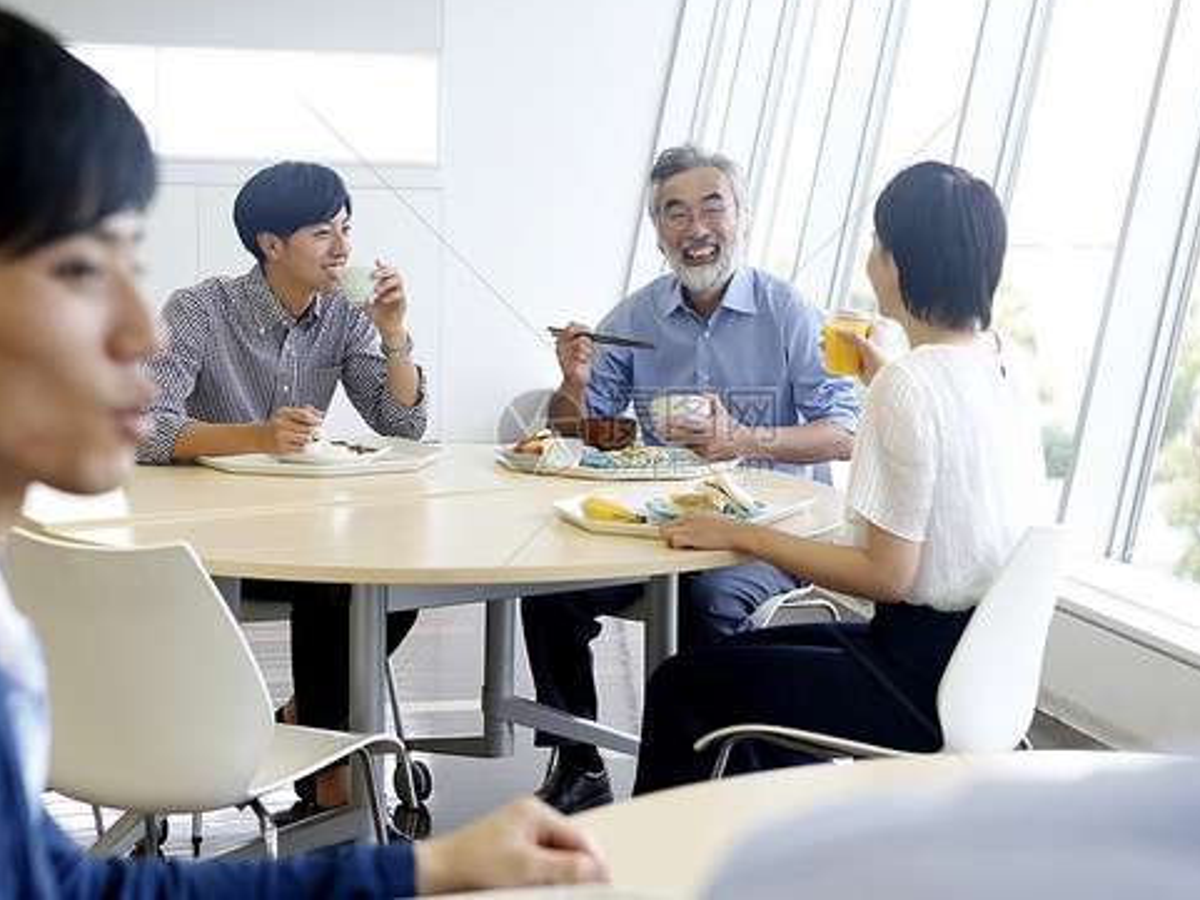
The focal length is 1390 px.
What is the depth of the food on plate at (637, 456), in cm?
256.8
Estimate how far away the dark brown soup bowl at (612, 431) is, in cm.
270.3
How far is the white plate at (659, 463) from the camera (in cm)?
255.3
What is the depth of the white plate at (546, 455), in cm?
262.8
